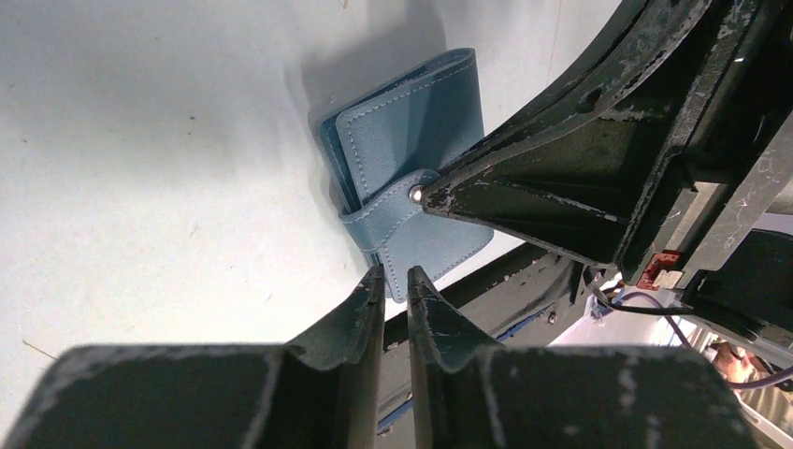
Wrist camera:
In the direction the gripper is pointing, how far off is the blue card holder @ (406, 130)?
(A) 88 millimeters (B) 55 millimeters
B
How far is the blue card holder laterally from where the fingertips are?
right by 5 millimeters
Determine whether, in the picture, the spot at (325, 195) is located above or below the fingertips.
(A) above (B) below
A
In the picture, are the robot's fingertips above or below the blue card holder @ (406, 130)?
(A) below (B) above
A
